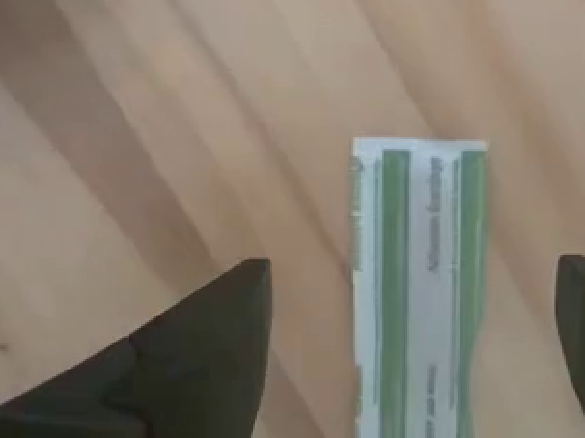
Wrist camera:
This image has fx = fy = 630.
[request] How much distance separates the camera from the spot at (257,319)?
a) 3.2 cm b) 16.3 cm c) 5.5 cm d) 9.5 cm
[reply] d
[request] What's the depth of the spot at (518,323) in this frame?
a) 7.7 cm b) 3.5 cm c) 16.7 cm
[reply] c
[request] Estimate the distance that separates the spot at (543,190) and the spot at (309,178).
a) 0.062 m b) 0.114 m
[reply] a
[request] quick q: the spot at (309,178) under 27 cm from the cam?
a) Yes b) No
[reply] a
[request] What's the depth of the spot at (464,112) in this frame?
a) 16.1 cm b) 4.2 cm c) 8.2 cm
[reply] a
